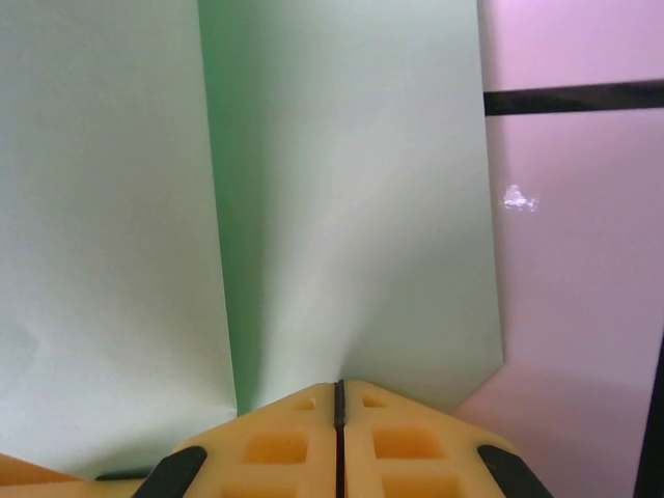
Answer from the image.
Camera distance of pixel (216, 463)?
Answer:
2.4 inches
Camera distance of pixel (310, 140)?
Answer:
3.5 inches
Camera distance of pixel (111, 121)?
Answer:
2.9 inches
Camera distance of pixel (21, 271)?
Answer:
2.9 inches
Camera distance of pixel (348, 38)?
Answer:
3.2 inches
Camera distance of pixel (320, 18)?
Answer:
3.2 inches
